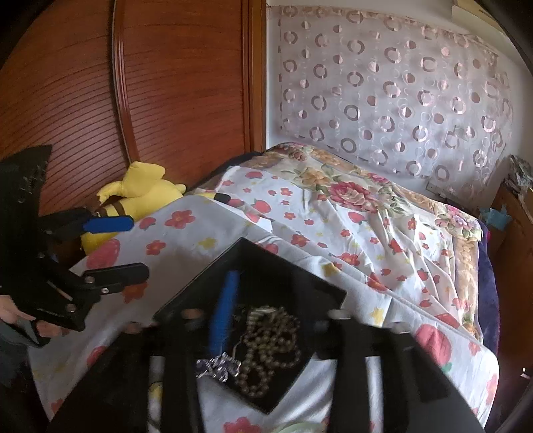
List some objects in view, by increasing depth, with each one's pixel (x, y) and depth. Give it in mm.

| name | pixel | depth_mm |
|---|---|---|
| silver jewelry | [220, 367] | 157 |
| black tray | [266, 278] | 220 |
| yellow plush toy | [143, 189] | 550 |

